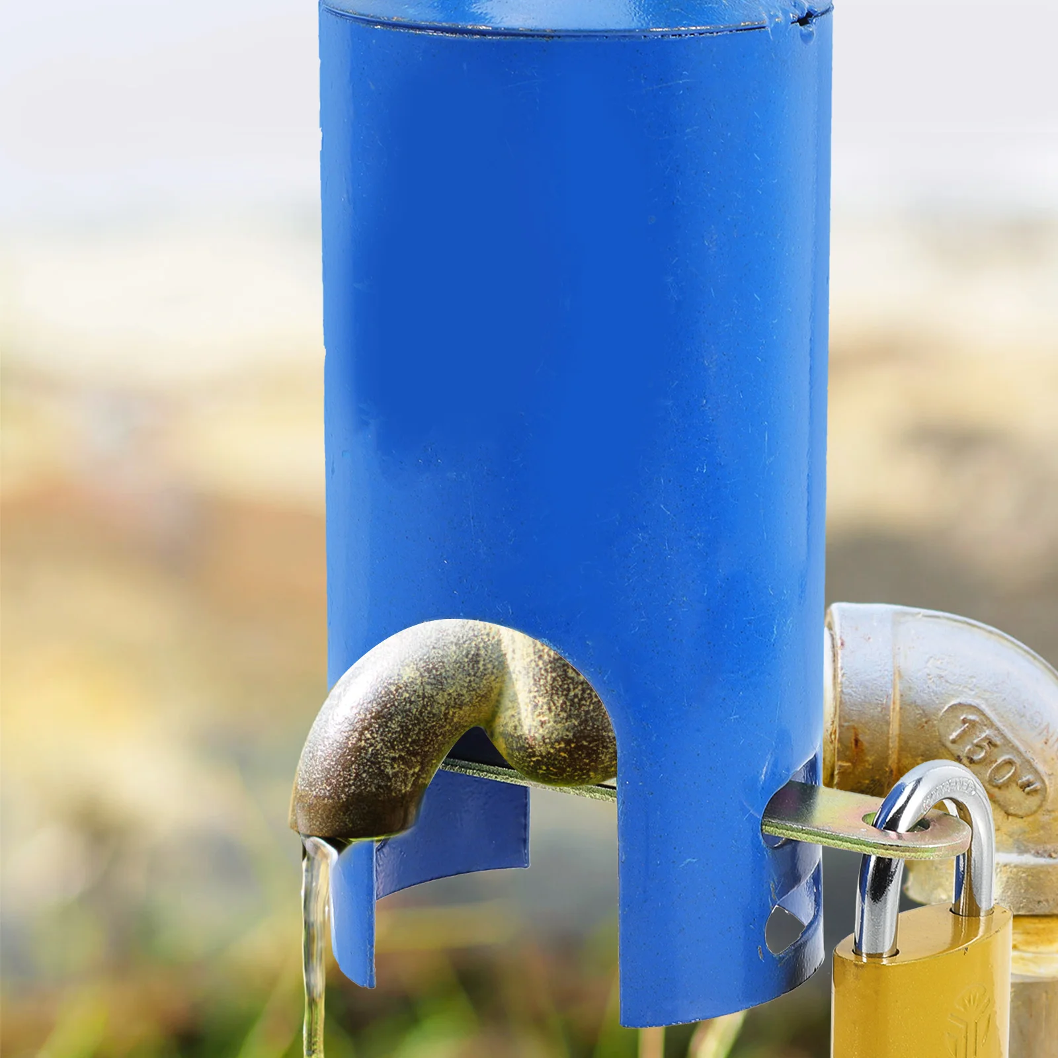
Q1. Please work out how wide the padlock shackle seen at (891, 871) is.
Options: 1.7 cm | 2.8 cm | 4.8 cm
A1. 2.8 cm

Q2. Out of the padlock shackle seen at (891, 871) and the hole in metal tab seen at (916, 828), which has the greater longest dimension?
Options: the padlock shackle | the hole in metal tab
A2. the padlock shackle

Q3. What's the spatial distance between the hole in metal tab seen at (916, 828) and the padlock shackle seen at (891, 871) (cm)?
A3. 1.0 cm

